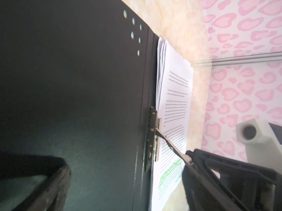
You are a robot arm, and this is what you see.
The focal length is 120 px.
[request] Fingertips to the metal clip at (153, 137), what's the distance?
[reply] 10.7 cm.
